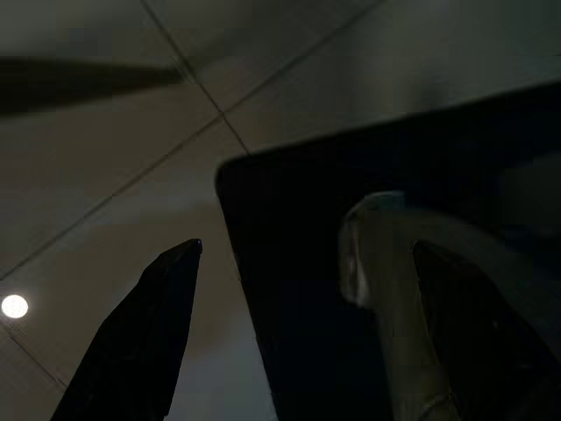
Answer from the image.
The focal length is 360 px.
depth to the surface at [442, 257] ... 9.6 centimeters
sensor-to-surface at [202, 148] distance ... 65.1 centimeters
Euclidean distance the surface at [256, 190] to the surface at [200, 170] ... 11.0 centimeters
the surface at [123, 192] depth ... 67.0 centimeters
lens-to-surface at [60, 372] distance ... 71.4 centimeters
